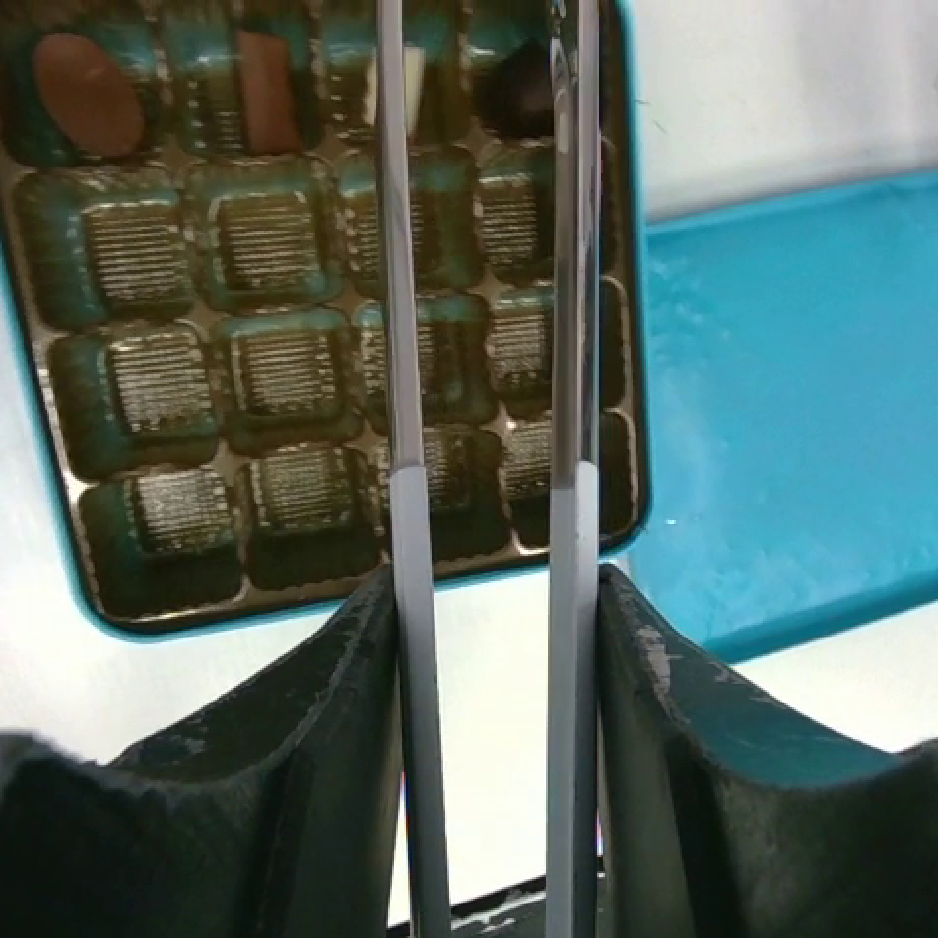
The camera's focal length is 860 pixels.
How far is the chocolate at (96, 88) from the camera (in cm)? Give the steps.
Real size ~ 2.5 cm
Opposite edges: (55, 124), (120, 67)
Size in the image = sqrt((120 - 55)**2 + (124 - 67)**2) = 86 px
Distance = focal length * real size / size in the image = 860 * 2.5 / 86 = 25.0 cm
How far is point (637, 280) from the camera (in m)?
0.267
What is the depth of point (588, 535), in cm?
12.6
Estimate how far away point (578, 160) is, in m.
0.134
